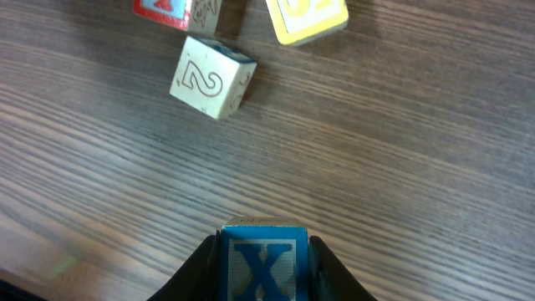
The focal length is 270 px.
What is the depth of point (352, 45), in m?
0.14
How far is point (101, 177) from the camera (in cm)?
20.8
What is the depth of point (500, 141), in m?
0.13
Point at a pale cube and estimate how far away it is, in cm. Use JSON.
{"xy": [214, 71], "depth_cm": 12.7}
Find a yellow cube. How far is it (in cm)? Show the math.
Position in the image: (305, 19)
Endpoints: (272, 22), (346, 22)
Size in pixels = 346 - 272 = 74 px
True size ≈ 3.0 cm
Depth = focal length · true size / size in pixels = 270 · 3.0 / 74 = 10.9 cm
